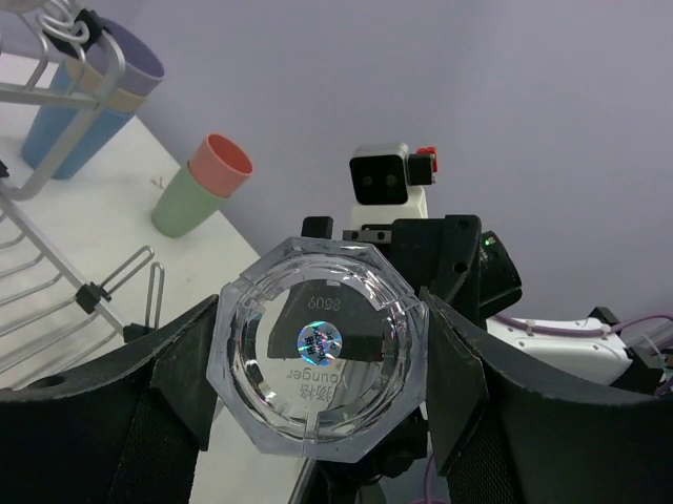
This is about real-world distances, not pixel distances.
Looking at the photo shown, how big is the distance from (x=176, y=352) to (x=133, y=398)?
2.0 centimetres

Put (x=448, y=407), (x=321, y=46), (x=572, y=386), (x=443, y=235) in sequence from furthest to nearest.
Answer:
1. (x=321, y=46)
2. (x=443, y=235)
3. (x=448, y=407)
4. (x=572, y=386)

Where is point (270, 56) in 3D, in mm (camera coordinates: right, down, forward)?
(-128, -354, 723)

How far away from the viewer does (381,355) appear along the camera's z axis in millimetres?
129

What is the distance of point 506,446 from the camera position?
0.210 feet

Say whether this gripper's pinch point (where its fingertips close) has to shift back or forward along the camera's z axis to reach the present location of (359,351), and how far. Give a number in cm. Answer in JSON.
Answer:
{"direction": "back", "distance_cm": 1.9}

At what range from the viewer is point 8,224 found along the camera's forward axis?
42.1 cm

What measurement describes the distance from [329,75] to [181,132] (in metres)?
0.315

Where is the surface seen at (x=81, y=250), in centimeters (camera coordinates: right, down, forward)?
(-30.2, -0.6, 46.8)

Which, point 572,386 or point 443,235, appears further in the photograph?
point 443,235

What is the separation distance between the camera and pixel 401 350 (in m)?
0.128

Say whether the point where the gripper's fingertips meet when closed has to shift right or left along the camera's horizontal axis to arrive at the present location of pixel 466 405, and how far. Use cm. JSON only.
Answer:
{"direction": "right", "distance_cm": 3.3}

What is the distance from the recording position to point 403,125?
700 mm

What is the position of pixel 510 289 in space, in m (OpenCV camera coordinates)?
(0.138, 0.028, 0.336)

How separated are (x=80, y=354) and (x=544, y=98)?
70.9cm

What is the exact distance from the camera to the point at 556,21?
60.7 centimetres

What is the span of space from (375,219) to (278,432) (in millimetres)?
210

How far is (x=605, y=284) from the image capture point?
2.259 ft

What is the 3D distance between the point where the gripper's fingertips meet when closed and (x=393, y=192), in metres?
0.178

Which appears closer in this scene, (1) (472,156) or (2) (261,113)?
(1) (472,156)

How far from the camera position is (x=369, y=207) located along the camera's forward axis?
31.6cm

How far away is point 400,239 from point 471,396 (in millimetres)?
200

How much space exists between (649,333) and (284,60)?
2.556ft

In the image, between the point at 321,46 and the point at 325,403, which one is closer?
the point at 325,403

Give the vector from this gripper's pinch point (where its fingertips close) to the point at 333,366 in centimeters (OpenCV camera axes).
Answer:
(0.5, 1.1, -1.9)

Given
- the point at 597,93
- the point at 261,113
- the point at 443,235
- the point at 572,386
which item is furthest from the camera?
the point at 261,113

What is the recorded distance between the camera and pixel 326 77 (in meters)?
0.710
